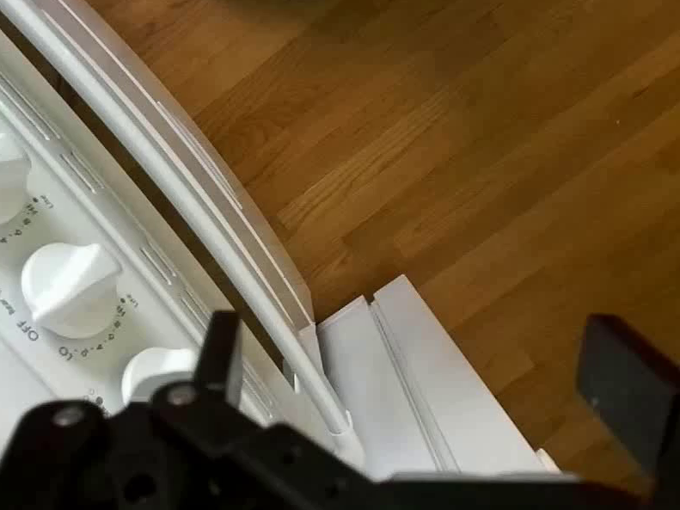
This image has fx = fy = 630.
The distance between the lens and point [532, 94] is 1.23 m.
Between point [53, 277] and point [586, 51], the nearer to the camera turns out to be point [53, 277].
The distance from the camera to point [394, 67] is 1.18 m.
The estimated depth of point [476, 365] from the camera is 1.35 m.
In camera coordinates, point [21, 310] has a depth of 0.29 m.
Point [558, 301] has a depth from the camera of 1.34 m.
